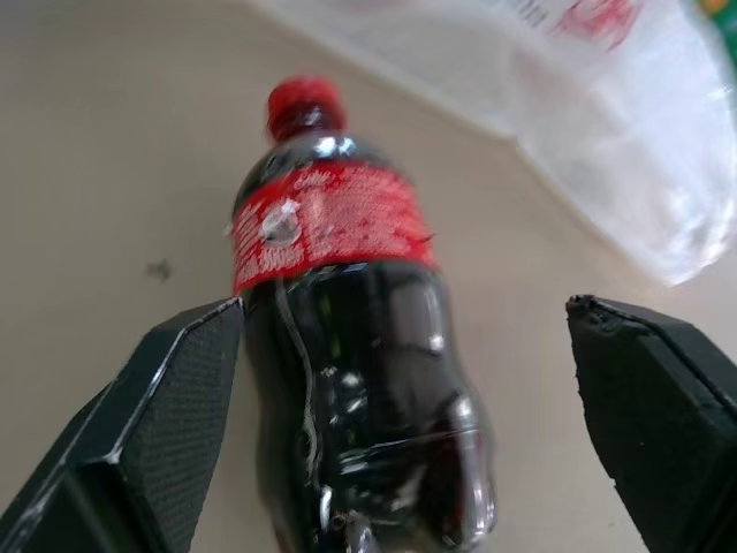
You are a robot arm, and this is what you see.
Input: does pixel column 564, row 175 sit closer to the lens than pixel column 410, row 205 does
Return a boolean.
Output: False
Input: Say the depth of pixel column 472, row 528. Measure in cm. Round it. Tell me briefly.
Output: Around 10 cm.
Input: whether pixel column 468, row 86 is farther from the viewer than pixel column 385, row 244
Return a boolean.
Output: True
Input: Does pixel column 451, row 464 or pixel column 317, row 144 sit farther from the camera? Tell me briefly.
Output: I think pixel column 317, row 144.
